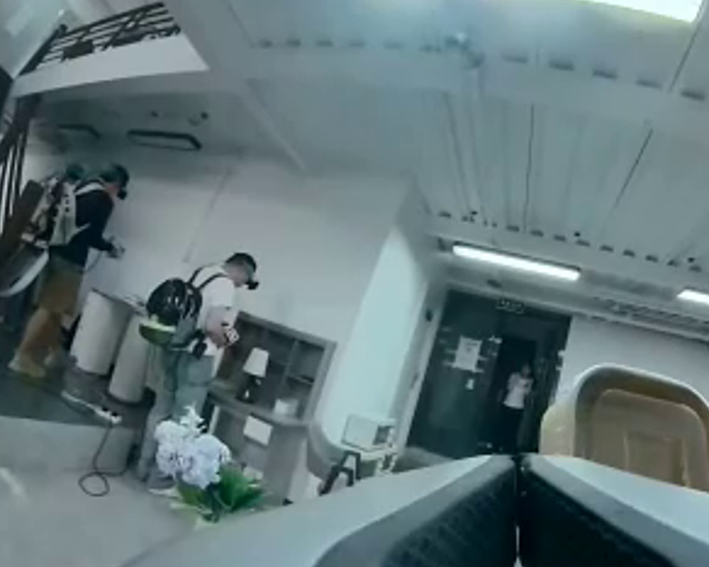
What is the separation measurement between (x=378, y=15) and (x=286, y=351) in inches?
99.69

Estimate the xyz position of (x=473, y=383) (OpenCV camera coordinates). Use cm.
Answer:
(158.7, 142.6, 490.6)

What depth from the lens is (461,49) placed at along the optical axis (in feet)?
4.798

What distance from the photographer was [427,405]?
16.628 ft

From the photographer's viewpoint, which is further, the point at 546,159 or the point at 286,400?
the point at 286,400

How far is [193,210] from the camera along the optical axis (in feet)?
14.234

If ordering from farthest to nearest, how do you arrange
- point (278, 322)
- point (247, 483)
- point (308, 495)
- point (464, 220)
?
point (464, 220) → point (278, 322) → point (308, 495) → point (247, 483)

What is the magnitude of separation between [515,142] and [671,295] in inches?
118.01

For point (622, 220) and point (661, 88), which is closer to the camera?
point (661, 88)

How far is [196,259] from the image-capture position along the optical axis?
4043 mm

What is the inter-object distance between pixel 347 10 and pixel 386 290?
2.329 metres

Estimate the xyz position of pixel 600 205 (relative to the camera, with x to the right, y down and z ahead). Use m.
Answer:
(2.052, -0.704, 2.634)

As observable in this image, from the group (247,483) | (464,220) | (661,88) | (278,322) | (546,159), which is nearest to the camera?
(247,483)

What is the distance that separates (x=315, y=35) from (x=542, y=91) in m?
1.551

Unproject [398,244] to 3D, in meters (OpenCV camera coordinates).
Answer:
(0.407, -0.376, 3.609)

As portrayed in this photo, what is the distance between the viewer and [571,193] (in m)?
2.677

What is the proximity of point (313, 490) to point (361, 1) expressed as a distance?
3.425 metres

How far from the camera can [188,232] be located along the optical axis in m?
4.237

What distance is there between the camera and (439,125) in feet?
8.742

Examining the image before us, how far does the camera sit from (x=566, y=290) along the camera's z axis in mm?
4141

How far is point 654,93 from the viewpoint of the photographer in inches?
56.01

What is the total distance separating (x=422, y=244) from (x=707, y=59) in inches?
131.22

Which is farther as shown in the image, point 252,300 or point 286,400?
point 252,300
